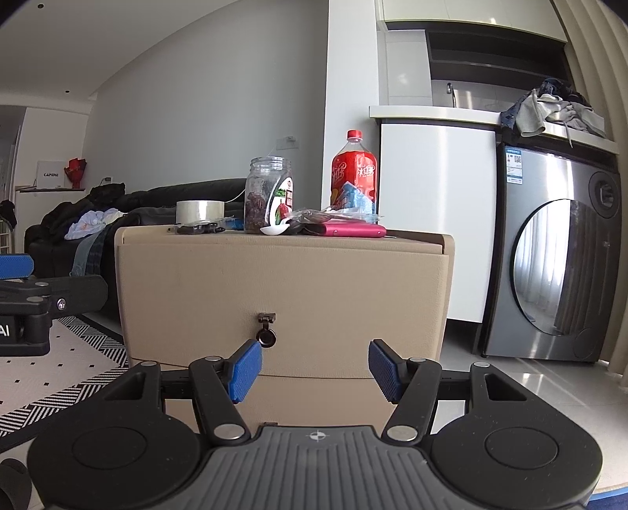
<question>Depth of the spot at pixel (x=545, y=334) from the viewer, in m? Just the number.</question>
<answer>0.853</answer>
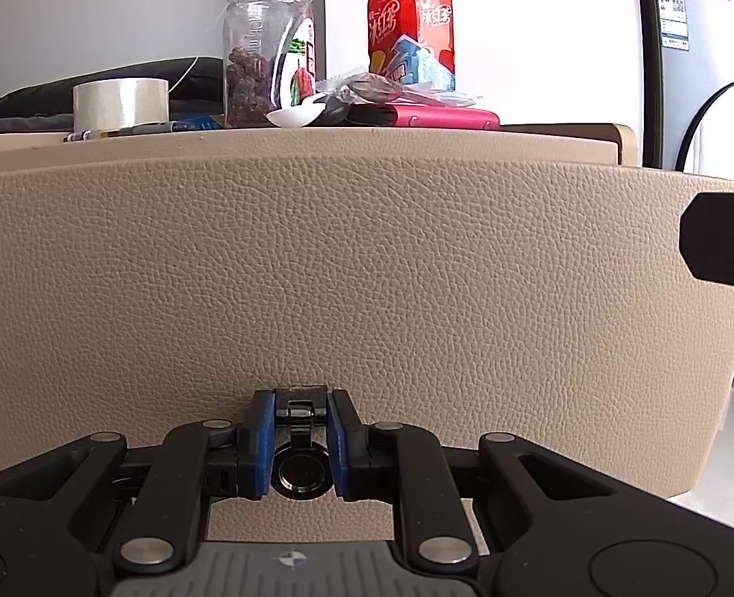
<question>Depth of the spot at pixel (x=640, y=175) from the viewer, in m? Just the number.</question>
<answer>0.161</answer>
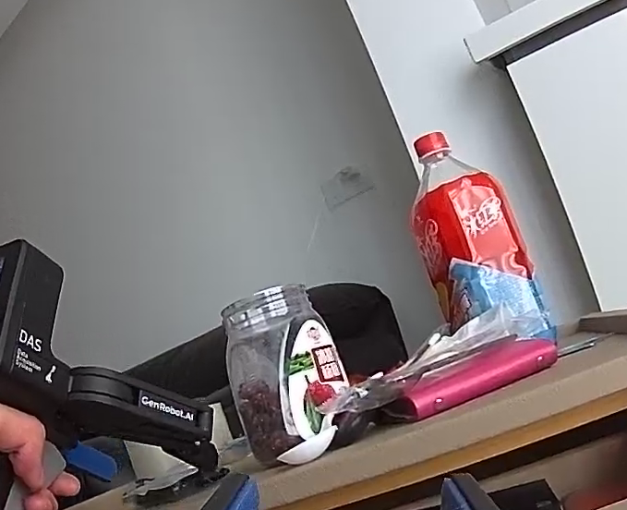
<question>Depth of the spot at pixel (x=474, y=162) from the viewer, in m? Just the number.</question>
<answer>1.302</answer>
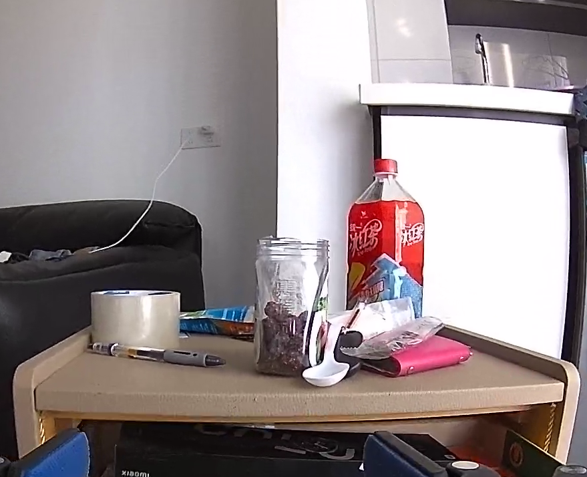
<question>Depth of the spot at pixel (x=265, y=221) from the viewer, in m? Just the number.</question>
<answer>1.854</answer>
